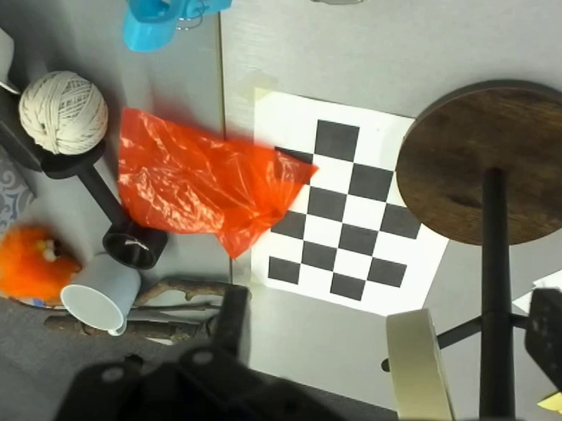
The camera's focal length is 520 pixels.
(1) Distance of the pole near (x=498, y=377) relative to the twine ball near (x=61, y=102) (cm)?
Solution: 43.6 centimetres
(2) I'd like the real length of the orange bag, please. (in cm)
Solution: 18.6 centimetres.
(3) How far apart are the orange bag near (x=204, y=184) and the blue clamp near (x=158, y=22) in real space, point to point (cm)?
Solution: roughly 21.6 centimetres
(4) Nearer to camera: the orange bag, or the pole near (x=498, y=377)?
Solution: The pole is closest.
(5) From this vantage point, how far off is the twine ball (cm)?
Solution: That's 48.5 centimetres.
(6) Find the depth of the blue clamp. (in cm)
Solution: 35.2 centimetres from the camera.
